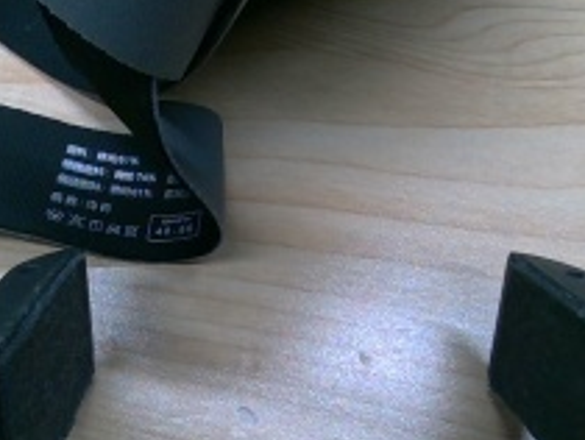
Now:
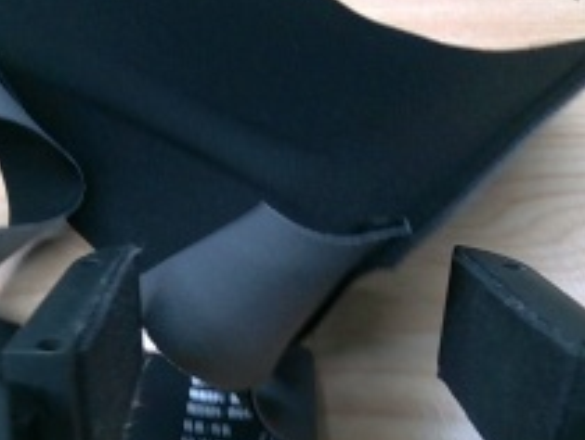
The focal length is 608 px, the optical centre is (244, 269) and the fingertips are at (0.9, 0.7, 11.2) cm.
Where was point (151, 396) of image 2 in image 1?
[13, 158]
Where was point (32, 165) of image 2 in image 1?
out of view
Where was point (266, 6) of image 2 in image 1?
out of view
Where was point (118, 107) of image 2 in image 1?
out of view
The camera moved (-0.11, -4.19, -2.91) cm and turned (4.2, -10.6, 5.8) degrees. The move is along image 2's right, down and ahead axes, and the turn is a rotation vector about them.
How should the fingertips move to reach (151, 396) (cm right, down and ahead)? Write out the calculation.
Match in image 1: (13, 158)
Lens distortion: small
Without the rotation = (13, 158) rotated by (-4.2, 10.6, -5.8) degrees = (129, 225)
Disparity in y = 225 - 396 = -171 px
Pixels from centre = 225 - 269 = -44 px
Depth = (focal length × move down - pixels from centre × move ahead) / disparity = (608 × (-4.19) - (-44) × (-2.91)) / (-171) = (-2547.52 - 128.04) / (-171) = -2675.56 / (-171) = 15.6 cm
Right of the camera = (x - centre x) × depth / focal length = (151 - 244) × 15.6 / 608 = -2.4 cm
Down from the camera = (y - centre y) × depth / focal length = (396 - 269) × 15.6 / 608 = 3.3 cm
From the fingertips = (right, down, depth) - fingertips = (-2.4, 3.3, 15.6) - (0.9, 0.7, 11.2) = (-3.3, 2.6, 4.4) cm
If I closed now, would that point be between the fingertips? no
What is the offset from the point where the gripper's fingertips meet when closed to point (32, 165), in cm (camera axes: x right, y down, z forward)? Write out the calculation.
Match in image 1: out of view, so can't triangulate
Depth by eye ≈ 19.7 cm
Right of the camera = (x - centre x) × depth / focal length = (32 - 244) × 19.7 / 608 = -6.9 cm
Down from the camera = (y - centre y) × depth / focal length = (165 - 269) × 19.7 / 608 = -3.4 cm
From the fingertips = (right, down, depth) - fingertips = (-6.9, -3.4, 19.7) - (0.9, 0.7, 11.2) = (-7.8, -4.1, 8.5) cm
If I closed now, would that point be between the fingertips? no
